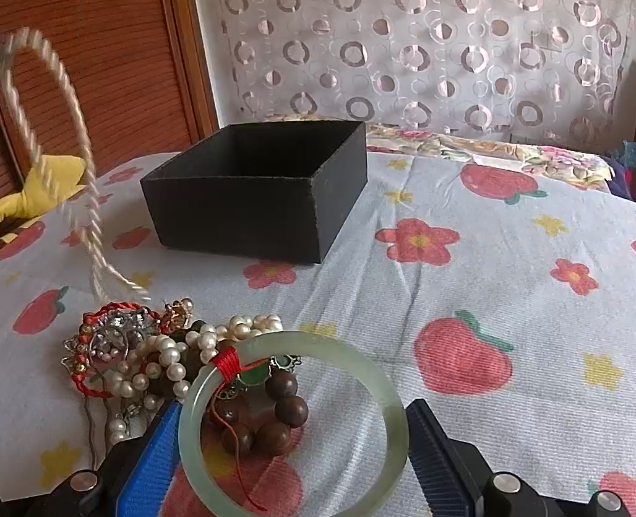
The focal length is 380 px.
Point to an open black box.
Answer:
(260,189)

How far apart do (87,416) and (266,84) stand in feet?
7.407

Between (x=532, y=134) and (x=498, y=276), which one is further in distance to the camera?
(x=532, y=134)

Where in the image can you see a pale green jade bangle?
(294,436)

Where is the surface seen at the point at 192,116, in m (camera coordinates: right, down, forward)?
(-0.459, -0.549, 1.317)

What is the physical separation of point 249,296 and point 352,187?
0.382 feet

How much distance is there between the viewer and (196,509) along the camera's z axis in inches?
4.44

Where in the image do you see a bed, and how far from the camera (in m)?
(514, 275), 0.209 m

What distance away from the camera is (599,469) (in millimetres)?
105

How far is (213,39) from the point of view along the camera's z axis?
2.001 meters

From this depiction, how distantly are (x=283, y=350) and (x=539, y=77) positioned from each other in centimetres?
209.4

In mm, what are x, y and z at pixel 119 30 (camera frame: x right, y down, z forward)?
(-581, -722, 897)

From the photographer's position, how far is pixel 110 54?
892 millimetres

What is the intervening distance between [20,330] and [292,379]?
0.686 feet

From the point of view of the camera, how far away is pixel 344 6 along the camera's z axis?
1701mm

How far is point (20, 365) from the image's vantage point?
7.04 inches

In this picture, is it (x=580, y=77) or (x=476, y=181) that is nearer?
(x=476, y=181)

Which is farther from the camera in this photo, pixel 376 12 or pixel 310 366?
pixel 376 12

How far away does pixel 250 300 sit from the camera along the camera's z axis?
21.1 cm

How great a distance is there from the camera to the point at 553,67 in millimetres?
1497
